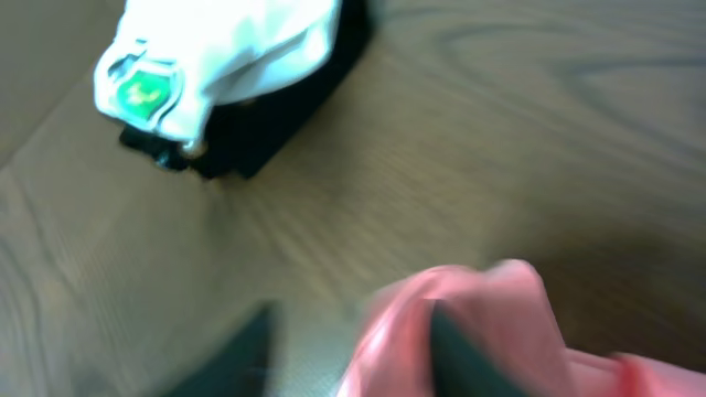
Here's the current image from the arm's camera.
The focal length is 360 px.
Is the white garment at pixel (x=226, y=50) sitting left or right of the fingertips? left
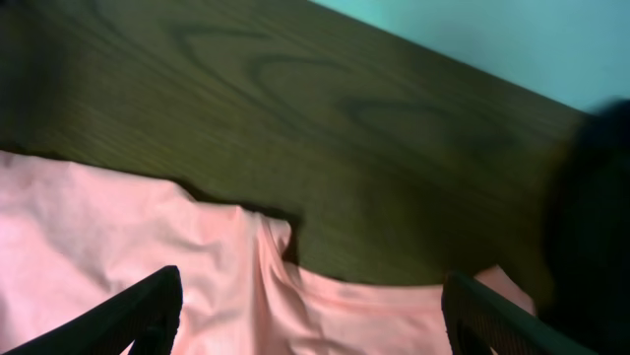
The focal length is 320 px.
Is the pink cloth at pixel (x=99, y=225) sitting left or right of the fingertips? left
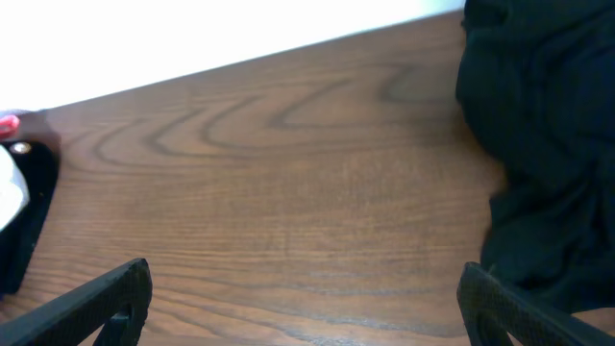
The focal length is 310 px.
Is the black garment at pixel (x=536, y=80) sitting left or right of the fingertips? right
